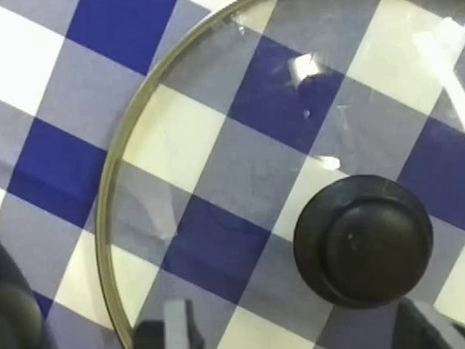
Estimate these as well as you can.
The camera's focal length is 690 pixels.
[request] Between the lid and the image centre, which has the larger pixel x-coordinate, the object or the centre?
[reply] the object
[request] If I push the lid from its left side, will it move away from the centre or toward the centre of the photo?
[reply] away from the centre
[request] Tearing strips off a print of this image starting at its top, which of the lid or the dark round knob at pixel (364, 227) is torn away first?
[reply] the lid
